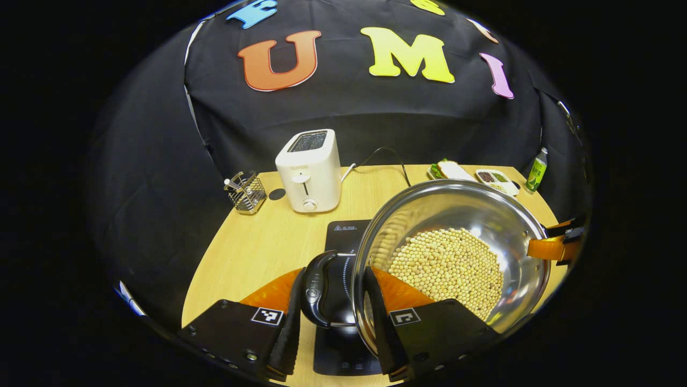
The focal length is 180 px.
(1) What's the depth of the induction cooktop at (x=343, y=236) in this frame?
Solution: 298mm.
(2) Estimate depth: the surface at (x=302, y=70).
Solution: 425mm.
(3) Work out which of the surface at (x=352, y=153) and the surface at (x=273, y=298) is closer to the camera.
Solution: The surface at (x=273, y=298).
